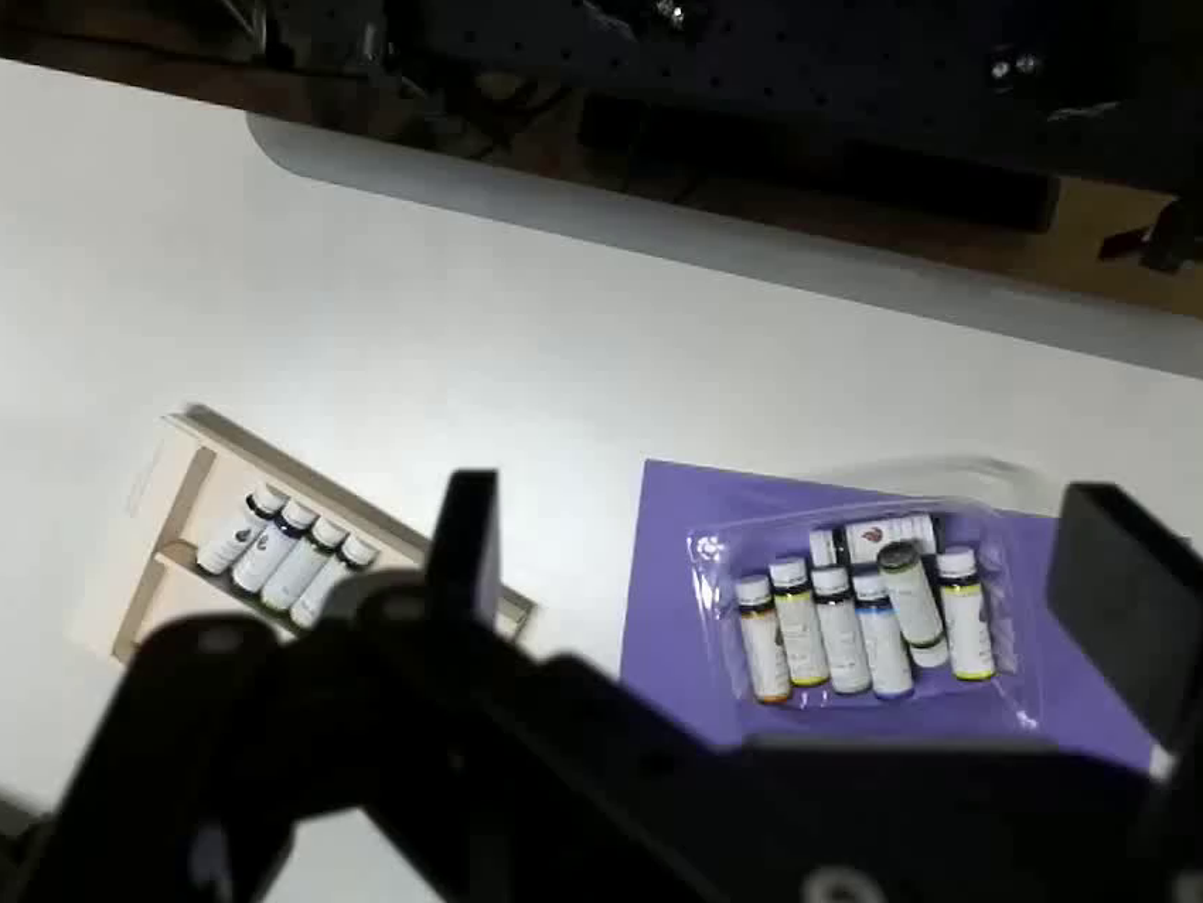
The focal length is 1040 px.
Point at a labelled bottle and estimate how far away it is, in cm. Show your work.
Location: (296, 515)
Endpoints: (238, 588), (305, 505)
Span in the image = sqrt((305 - 238)^2 + (588 - 505)^2) = 107 px
Real span ≈ 7.6 cm
Distance from the camera = focal length * real span / span in the image = 1040 * 7.6 / 107 = 73.9 cm
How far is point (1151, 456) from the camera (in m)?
0.616
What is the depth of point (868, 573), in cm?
63.0
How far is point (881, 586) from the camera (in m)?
0.627
